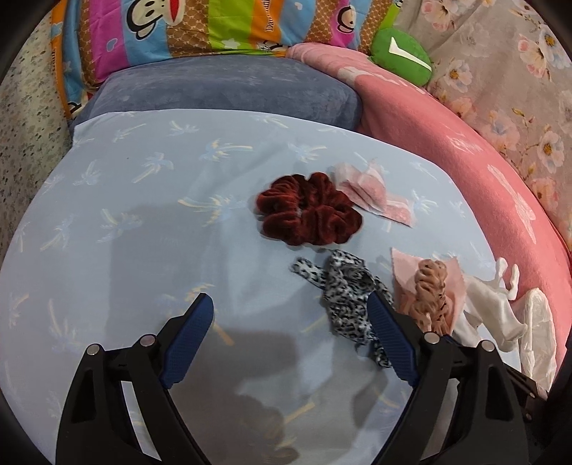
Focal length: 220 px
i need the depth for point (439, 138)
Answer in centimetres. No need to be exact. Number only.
38

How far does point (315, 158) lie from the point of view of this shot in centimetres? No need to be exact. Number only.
24

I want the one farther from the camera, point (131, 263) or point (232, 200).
point (232, 200)

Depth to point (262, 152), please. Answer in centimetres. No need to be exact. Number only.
23

